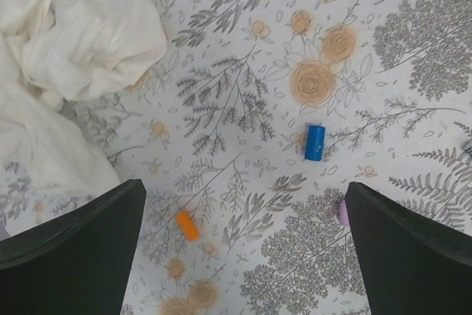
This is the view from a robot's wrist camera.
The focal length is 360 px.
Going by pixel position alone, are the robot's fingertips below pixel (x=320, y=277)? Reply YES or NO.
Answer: NO
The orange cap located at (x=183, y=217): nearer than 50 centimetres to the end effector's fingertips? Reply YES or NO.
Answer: YES
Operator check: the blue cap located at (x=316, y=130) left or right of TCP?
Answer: right
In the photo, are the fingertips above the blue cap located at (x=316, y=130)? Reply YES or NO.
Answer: NO
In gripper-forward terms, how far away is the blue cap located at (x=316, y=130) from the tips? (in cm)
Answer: 12.8
